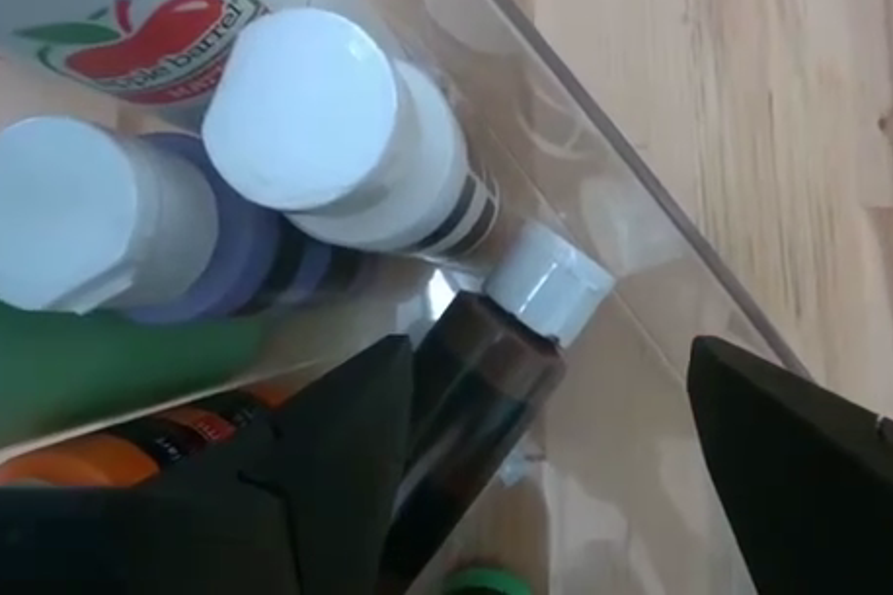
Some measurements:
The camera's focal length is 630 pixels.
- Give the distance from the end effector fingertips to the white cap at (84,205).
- ~7.5 cm
